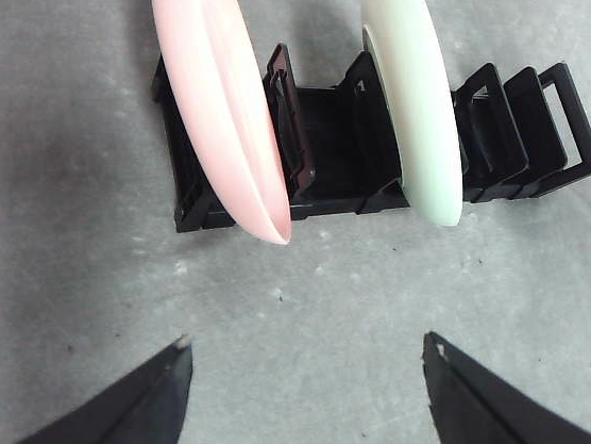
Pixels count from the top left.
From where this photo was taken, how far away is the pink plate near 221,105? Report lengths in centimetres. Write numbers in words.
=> Twenty-two centimetres.
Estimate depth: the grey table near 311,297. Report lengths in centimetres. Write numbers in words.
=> Thirty-eight centimetres.
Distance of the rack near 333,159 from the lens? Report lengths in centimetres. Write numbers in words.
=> Forty-two centimetres.
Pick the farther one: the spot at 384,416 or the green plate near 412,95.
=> The spot at 384,416.
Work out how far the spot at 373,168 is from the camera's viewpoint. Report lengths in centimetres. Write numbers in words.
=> Thirty-nine centimetres.
